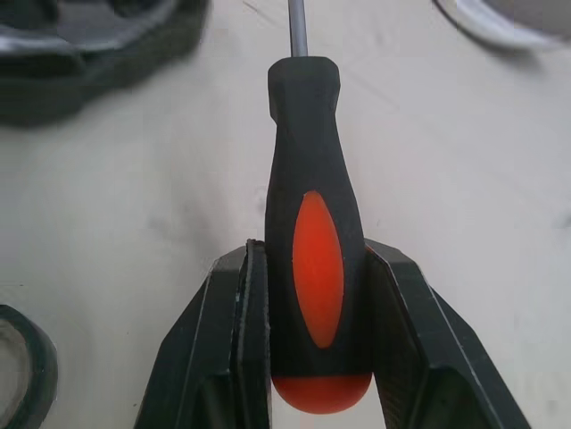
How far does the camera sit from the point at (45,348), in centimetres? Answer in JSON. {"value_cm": 12.0}
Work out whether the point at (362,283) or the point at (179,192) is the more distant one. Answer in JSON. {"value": "point at (179,192)"}
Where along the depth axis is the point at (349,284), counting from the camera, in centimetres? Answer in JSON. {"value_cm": 7.4}
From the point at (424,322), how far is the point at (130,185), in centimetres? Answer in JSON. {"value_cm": 14.9}
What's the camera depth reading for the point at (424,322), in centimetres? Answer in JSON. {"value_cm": 6.0}
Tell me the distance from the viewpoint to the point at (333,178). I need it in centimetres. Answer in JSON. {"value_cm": 8.3}
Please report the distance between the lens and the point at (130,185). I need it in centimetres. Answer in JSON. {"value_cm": 16.8}
